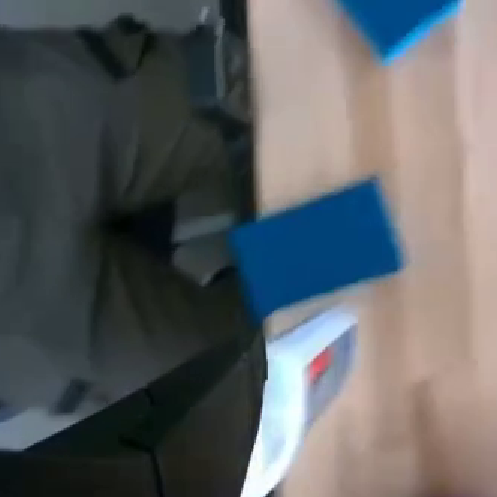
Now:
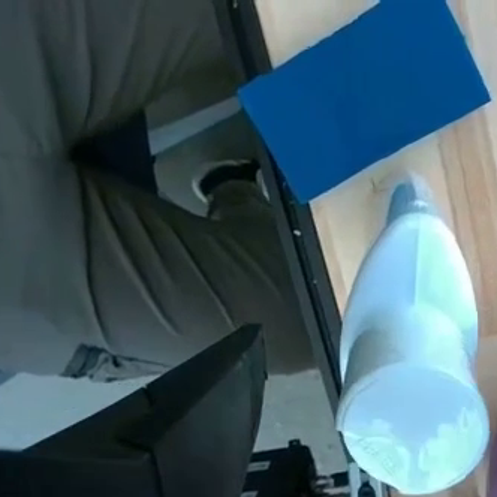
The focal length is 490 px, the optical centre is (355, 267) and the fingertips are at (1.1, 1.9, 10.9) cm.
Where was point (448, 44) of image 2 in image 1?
[379, 230]
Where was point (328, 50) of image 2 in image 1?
[300, 214]
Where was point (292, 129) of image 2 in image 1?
[265, 262]
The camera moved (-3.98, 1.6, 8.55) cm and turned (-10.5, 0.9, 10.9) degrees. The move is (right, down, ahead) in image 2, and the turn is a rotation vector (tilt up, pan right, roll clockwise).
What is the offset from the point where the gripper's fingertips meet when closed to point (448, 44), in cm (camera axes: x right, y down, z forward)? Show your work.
In image 1: (379, 230)
Lens distortion: small
With the camera's turn undone = (379, 230) rotated by (10.5, -0.9, -10.9) degrees = (356, 135)
Parallax in x = 356 − 448 = -92 px
Pixels from centre = 356 − 355 = 1 px
Depth = (focal length × move right − pixels from centre × move ahead) / parallax = (490 × (-3.98) − 1 × 8.55) / (-92) = (-1950.2 − 8.55) / (-92) = -1958.75 / (-92) = 21.3 cm
Right of the camera = (x − centre x) × depth / focal length = (448 − 355) × 21.3 / 490 = 4.0 cm
Down from the camera = (y − centre y) × depth / focal length = (44 − 267) × 21.3 / 490 = -9.7 cm
Offset = (right, down, depth) − fingertips = (4.0, -9.7, 21.3) − (1.1, 1.9, 10.9) = (2.9, -11.6, 10.4) cm
If I closed now, would that point be between the fingertips? no
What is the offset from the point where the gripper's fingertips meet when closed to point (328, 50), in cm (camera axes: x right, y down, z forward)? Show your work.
In image 1: (300, 214)
Lens distortion: small
With the camera's turn undone = (300, 214) rotated by (10.5, -0.9, -10.9) degrees = (272, 133)
Parallax in y = 133 − 50 = 83 px
Pixels from centre = 133 − 267 = -134 px
Depth = (focal length × move down − pixels from centre × move ahead) / parallax = (490 × 1.6 − (-134) × 8.55) / 83 = (784 − (-1145.7)) / 83 = 1929.7 / 83 = 23.2 cm
Right of the camera = (x − centre x) × depth / focal length = (328 − 355) × 23.2 / 490 = -1.3 cm
Down from the camera = (y − centre y) × depth / focal length = (50 − 267) × 23.2 / 490 = -10.3 cm
Offset = (right, down, depth) − fingertips = (-1.3, -10.3, 23.2) − (1.1, 1.9, 10.9) = (-2.4, -12.2, 12.3) cm
If I closed now, would that point be between the fingertips? no
